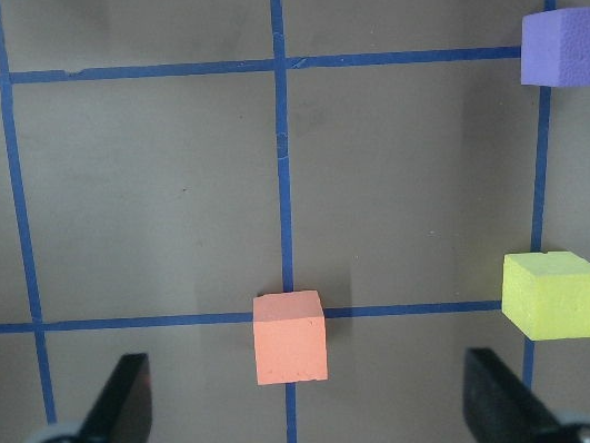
Q: The block near (x=289, y=321): how wide? A rough figure will do.
A: 6 centimeters.
Q: So how far away from us is the block near (x=289, y=321) in this picture? A rough figure will do.
A: 43 centimeters.
